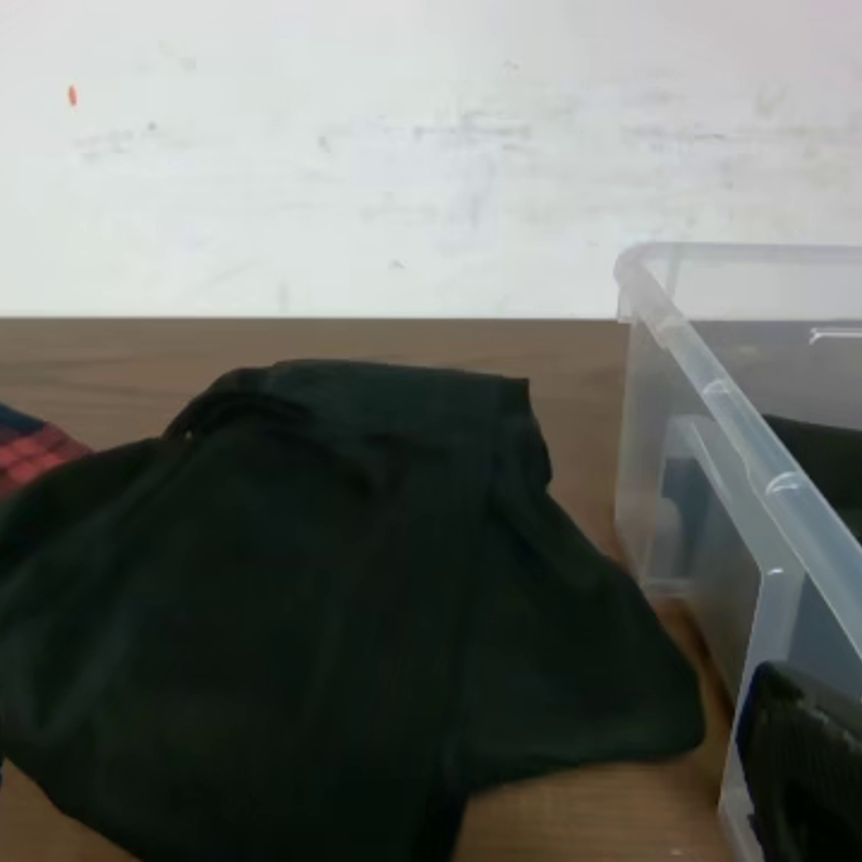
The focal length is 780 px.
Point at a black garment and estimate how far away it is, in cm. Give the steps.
Pixel: (305, 575)
Edges: (47, 794), (558, 506)
Size in pixels = √((558 − 47)² + (794 − 506)²) = 587 px
True size ≈ 22.0 cm
Distance from the camera = focal length × true size ÷ size in pixels = 780 × 22.0 ÷ 587 = 29.2 cm
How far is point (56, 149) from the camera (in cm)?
54.8
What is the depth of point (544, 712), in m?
0.25
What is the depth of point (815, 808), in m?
0.08
